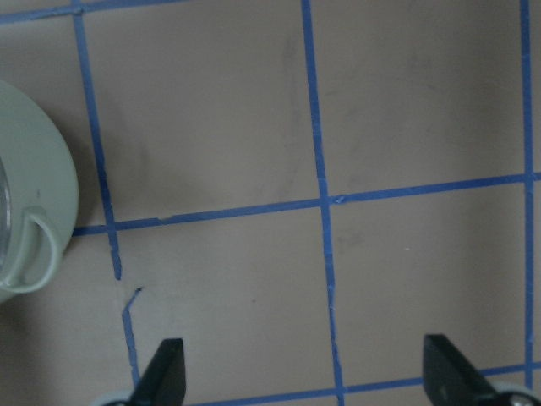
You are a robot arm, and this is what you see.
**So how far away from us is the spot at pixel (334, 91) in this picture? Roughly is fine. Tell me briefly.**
Somewhere near 429 mm.

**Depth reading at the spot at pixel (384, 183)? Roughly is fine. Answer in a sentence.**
Its depth is about 447 mm.

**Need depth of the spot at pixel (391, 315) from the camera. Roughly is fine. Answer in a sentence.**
The spot at pixel (391, 315) sits about 473 mm away.

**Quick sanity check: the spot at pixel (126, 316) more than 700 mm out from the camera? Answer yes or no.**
no

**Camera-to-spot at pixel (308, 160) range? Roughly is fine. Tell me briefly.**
Approximately 440 mm.

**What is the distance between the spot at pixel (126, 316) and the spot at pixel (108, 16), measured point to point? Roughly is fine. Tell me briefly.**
Roughly 335 mm in a straight line.

